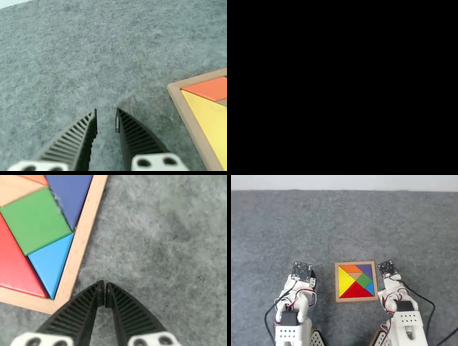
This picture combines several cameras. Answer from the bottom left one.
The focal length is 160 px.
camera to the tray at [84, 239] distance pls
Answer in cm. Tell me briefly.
The depth of the tray at [84, 239] is 12.1 cm.
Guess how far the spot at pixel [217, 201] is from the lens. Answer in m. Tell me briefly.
In camera coordinates, the spot at pixel [217, 201] has a depth of 0.146 m.
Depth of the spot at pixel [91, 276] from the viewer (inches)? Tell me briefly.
From where the picture was taken, the spot at pixel [91, 276] is about 5.1 in away.
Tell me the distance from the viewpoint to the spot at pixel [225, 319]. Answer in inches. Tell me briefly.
Along the camera's viewing axis, the spot at pixel [225, 319] is 5.7 in out.
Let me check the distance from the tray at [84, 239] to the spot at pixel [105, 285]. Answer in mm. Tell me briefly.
The estimated distance from the spot at pixel [105, 285] to the tray at [84, 239] is 41 mm.
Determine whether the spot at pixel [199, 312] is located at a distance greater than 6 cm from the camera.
yes
